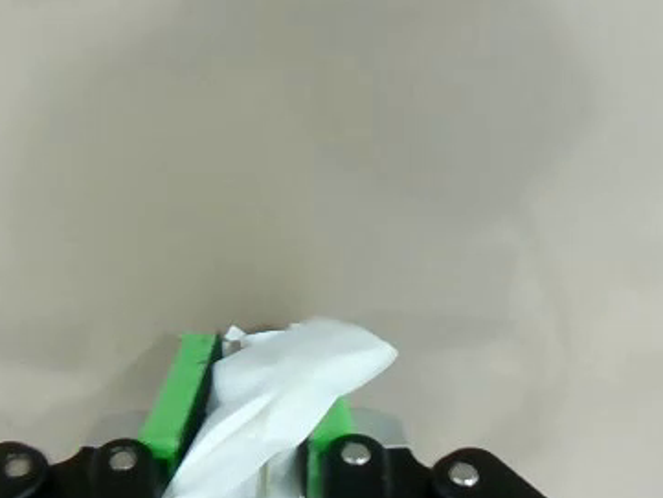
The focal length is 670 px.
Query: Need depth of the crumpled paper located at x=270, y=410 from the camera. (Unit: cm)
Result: I'd say 11.8 centimeters.
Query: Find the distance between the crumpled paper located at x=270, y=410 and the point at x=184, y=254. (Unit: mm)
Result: Roughly 47 millimeters in a straight line.
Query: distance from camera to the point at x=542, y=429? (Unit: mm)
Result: It's 192 millimeters away.
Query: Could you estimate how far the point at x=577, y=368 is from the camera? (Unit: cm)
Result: Roughly 18.3 centimeters from the viewpoint.
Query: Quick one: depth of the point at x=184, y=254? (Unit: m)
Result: 0.149 meters, roughly.
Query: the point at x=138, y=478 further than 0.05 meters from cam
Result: Yes
